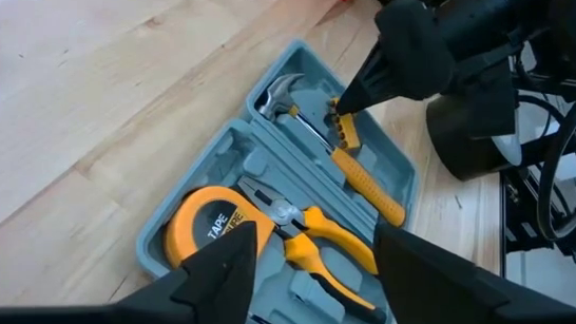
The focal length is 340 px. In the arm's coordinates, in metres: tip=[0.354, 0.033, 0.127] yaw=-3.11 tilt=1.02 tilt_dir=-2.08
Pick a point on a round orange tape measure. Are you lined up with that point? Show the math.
Round orange tape measure: at (214, 210)
Spot straight below the gripper: (166, 289)
Offset right in the picture ≈ 0.011 m
Offset up in the picture ≈ 0.044 m
Picture right, in the arm's axes = (cos(yaw), sin(yaw)) = (cos(-3.11), sin(-3.11)) = (-1.000, -0.032)
Picture up, in the arm's axes = (-sin(yaw), cos(yaw)) = (0.032, -1.000)
Move = offset right × picture right + offset up × picture up = 0.011 × (-1.000, -0.032) + 0.044 × (0.032, -1.000) = (-0.010, -0.044) m
Goal = tip + move = (0.354, 0.033) + (-0.010, -0.044) = (0.344, -0.011) m
Distance to move = √((-0.010)² + (-0.044)²) = 0.045 m
Lined up (within 0.02 m)? 0.045 ≥ 0.02, so no
